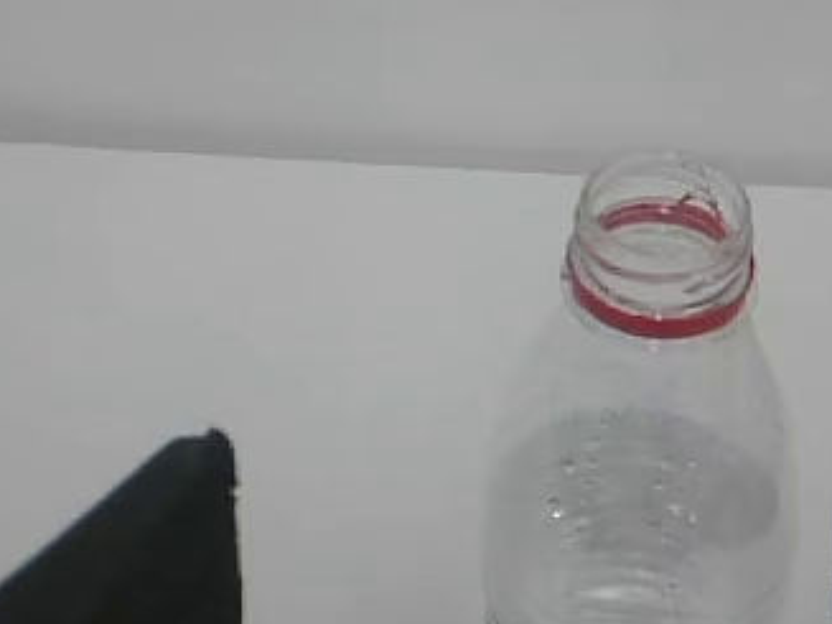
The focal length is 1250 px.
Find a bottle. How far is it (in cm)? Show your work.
Pixel: (637, 536)
Endpoints: (484, 515), (787, 515)
Span in the image = 787 - 484 = 303 px
Real span: about 5.8 cm
Distance = focal length * real span / span in the image = 1250 * 5.8 / 303 = 23.9 cm
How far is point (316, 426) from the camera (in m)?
0.452
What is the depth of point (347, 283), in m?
0.510
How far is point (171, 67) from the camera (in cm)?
56.7
